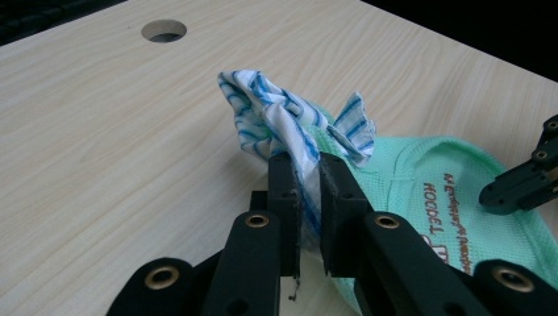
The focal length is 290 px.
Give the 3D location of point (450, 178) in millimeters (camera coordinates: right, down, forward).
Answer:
(143, 17, 237)

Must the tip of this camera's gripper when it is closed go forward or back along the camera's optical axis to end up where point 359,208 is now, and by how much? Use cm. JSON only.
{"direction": "back", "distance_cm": 3.9}

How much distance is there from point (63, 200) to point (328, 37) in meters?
0.313

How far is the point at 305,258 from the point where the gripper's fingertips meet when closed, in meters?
0.095

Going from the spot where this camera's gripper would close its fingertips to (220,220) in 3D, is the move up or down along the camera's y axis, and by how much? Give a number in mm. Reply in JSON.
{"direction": "down", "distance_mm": 36}

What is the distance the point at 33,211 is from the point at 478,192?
32.8 centimetres

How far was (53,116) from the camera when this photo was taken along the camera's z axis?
23.6cm

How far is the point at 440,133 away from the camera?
0.885 ft

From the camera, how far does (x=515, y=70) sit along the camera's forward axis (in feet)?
1.142

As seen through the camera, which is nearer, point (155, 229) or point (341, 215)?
point (341, 215)

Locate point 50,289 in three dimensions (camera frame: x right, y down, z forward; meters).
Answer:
(-0.131, 0.075, 0.163)

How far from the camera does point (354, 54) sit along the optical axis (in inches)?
13.08

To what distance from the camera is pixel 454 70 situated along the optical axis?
33.5 centimetres

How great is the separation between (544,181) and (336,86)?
18.2 cm

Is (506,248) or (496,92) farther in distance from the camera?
(496,92)

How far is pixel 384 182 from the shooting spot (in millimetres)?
225

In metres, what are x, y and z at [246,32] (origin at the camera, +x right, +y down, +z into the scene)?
(-0.038, -0.149, 0.338)

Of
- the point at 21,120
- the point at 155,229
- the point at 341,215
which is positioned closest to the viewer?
the point at 341,215

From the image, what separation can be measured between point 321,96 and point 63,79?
0.243 m

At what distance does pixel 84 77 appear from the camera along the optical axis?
26.7 cm

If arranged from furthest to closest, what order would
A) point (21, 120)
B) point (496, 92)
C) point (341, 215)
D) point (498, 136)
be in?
1. point (496, 92)
2. point (498, 136)
3. point (21, 120)
4. point (341, 215)

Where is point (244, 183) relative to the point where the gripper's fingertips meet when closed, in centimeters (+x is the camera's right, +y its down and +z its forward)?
(-3.6, 1.2, 10.3)

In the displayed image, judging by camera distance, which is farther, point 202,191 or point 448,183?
point 448,183

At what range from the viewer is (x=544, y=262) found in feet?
0.656

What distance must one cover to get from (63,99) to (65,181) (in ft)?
0.293

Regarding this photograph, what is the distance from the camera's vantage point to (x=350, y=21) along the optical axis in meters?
0.375
